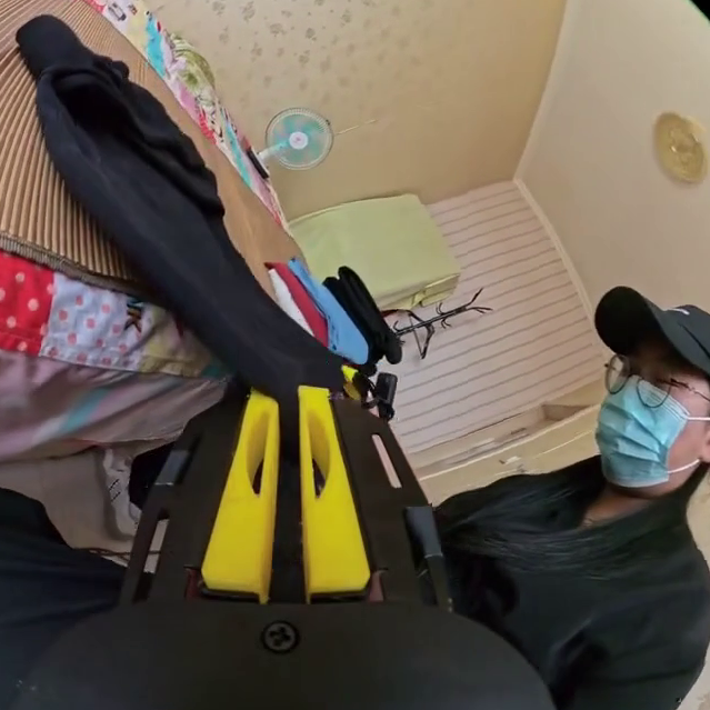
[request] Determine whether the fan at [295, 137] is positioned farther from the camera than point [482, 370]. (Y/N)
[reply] N
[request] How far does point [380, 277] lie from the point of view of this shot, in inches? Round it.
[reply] around 120 in
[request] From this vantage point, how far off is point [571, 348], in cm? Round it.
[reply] around 322 cm
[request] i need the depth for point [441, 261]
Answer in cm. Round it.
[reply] around 314 cm
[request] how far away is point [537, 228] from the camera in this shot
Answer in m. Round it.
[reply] around 3.40 m
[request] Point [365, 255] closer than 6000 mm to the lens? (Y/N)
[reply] Y
